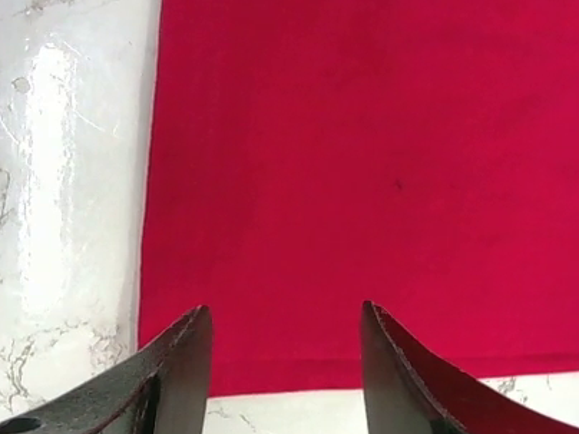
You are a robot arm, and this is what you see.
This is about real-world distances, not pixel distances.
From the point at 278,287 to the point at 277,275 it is 0.5 centimeters.
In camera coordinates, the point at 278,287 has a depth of 21.5 centimeters.
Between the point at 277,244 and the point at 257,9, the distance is 8.2 centimeters.
